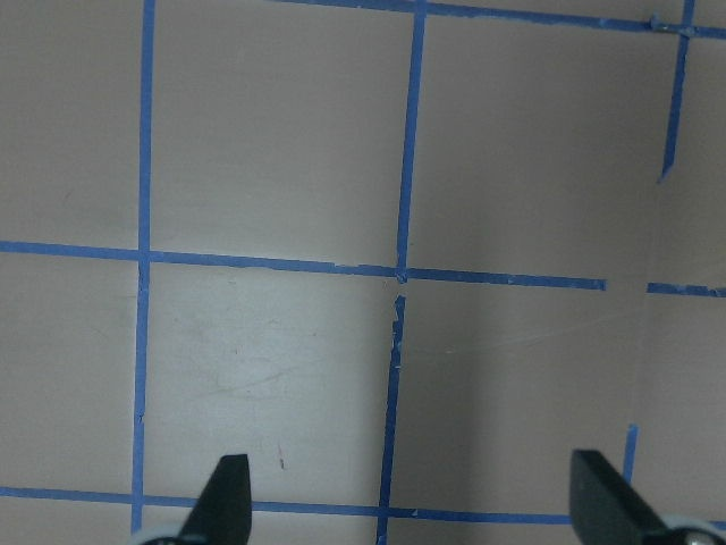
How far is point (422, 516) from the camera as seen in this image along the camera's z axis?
524 mm

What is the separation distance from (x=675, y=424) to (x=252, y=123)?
50.1 centimetres

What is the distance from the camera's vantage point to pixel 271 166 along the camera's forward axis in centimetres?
48.4

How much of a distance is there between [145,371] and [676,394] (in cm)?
51.6

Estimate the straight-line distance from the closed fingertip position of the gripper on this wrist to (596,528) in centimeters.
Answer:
5.4

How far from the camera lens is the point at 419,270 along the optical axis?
49.8 centimetres

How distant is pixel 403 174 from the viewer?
48.8 centimetres

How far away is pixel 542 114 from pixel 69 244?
1.486 ft

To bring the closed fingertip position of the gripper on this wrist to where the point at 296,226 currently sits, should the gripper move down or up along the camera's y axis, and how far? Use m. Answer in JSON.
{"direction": "up", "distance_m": 0.102}

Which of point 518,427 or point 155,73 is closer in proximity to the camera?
point 155,73

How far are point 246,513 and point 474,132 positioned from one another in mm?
416

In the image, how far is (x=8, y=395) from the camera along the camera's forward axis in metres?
0.500

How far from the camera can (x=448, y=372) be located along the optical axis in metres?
0.509

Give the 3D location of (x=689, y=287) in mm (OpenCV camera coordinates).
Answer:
(311, 13, 505)

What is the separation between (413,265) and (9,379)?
15.69 inches

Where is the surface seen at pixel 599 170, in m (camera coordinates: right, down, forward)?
(0.218, -0.097, 0.491)

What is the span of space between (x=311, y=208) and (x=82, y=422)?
0.302 meters

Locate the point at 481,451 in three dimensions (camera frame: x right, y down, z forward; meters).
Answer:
(0.114, 0.174, 0.518)

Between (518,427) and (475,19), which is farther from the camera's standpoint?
(518,427)

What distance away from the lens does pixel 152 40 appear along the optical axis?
46.9 centimetres

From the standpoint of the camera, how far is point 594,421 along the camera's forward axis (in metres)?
0.517

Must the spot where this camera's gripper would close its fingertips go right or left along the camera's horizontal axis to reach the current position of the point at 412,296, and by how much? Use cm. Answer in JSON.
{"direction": "right", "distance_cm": 3.2}

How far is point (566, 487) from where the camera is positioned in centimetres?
52.3

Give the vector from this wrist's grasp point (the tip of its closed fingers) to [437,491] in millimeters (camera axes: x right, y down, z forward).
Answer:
(58, 157, 361)
